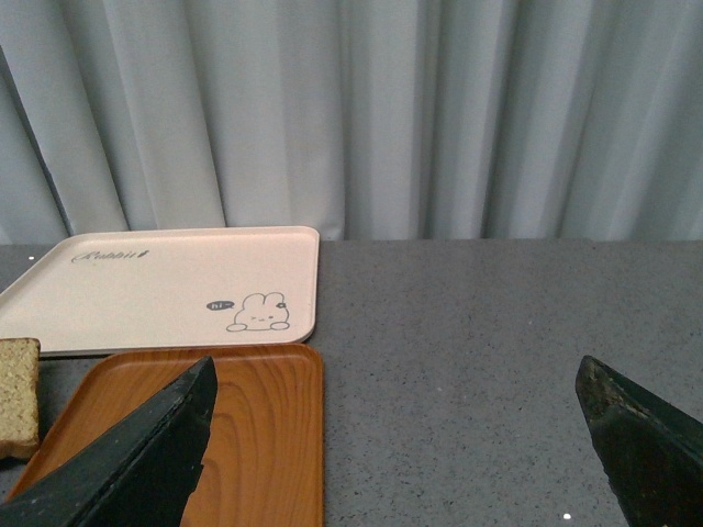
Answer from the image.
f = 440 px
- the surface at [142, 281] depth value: 22.2 in.
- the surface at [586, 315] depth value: 19.4 in.
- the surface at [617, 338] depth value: 18.1 in.
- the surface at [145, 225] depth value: 25.8 in.
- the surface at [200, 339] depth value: 18.3 in.
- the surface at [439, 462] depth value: 13.3 in.
